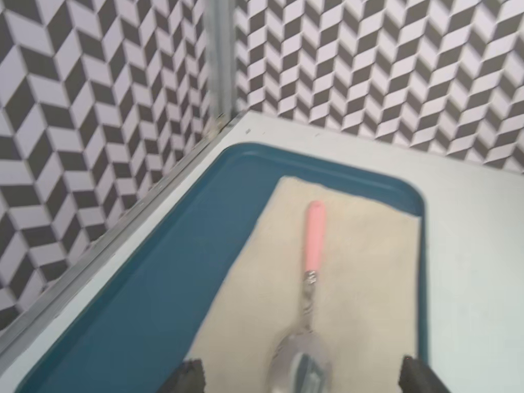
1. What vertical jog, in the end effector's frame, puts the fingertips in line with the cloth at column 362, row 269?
You'd move 10.1 cm down.
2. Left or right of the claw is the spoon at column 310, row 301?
right
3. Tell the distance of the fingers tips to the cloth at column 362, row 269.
Around 18.9 cm to the cloth at column 362, row 269.
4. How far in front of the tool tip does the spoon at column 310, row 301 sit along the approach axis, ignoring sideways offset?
11.9 cm from the fingertips.
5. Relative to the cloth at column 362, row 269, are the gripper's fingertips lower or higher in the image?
In the image, the gripper's fingertips appear lower than the cloth at column 362, row 269.
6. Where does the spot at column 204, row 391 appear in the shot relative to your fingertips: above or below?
The spot at column 204, row 391 appears below the fingertips in the shot.
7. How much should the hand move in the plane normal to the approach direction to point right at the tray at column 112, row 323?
It's 12.9 cm left and 12.6 cm down in the gripper's frame.
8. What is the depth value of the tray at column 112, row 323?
The tray at column 112, row 323 sits about 25.9 cm away.
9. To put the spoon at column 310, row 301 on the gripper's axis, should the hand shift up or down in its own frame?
Shift down.
